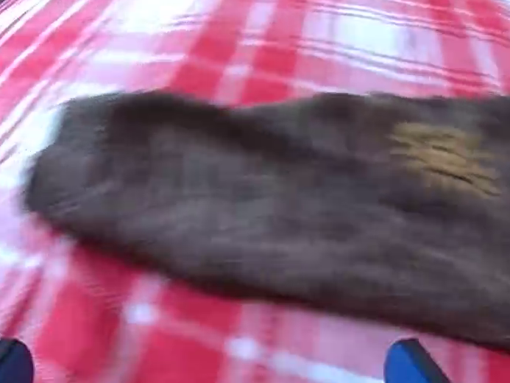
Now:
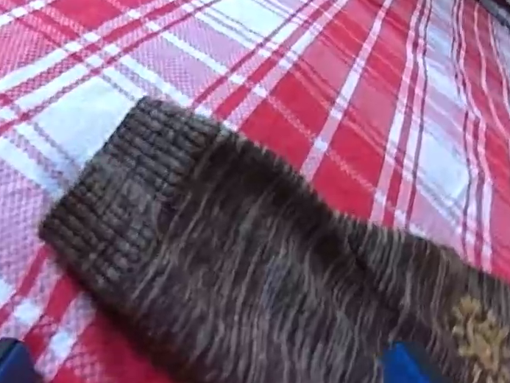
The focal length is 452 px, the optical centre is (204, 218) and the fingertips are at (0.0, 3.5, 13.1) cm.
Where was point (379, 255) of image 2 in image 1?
[295, 123]
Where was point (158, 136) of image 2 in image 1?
[84, 117]
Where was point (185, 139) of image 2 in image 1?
[103, 110]
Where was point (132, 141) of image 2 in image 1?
[66, 128]
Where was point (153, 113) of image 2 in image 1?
[79, 105]
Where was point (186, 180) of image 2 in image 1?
[107, 135]
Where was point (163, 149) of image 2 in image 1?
[89, 123]
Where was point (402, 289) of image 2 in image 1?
[327, 140]
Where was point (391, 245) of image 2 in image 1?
[306, 112]
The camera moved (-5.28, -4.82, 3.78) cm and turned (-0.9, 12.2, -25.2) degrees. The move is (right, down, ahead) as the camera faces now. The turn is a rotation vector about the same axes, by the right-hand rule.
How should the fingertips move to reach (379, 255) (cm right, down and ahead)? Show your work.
Match in image 1: (295, 123)
Lens distortion: small
With the camera's turn undone = (295, 123) rotated by (0.9, -12.2, 25.2) degrees = (233, 145)
Parallax in x = 233 - 379 = -146 px
Pixels from centre = 233 - 204 = 29 px
Depth = (focal length * move right - pixels from centre * move ahead) / parallax = (452 * (-5.28) - 29 * 3.78) / (-146) = (-2386.56 - 109.62) / (-146) = -2496.18 / (-146) = 17.1 cm
Right of the camera ~ 7.0 cm
Down from the camera ~ 1.5 cm
Offset = (right, down, depth) - fingertips = (7.0, 1.5, 17.1) - (0.0, 3.5, 13.1) = (7.0, -2.0, 4.0) cm
Between the fingers? no
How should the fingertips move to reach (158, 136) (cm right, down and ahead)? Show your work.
Match in image 1: (84, 117)
Lens distortion: small
With the camera's turn undone = (84, 117) rotated by (0.9, -12.2, 25.2) degrees = (38, 36)
Parallax in x = 38 - 158 = -120 px
Pixels from centre = 38 - 204 = -166 px
Depth = (focal length * move right - pixels from centre * move ahead) / parallax = (452 * (-5.28) - (-166) * 3.78) / (-120) = (-2386.56 - (-627.48)) / (-120) = -1759.08 / (-120) = 14.7 cm
Right of the camera = (x - centre x) * depth / focal length = (158 - 204) * 14.7 / 452 = -1.5 cm
Down from the camera = (y - centre y) * depth / focal length = (136 - 218) * 14.7 / 452 = -2.7 cm
Offset = (right, down, depth) - fingertips = (-1.5, -2.7, 14.7) - (0.0, 3.5, 13.1) = (-1.5, -6.2, 1.6) cm
Between the fingers? no
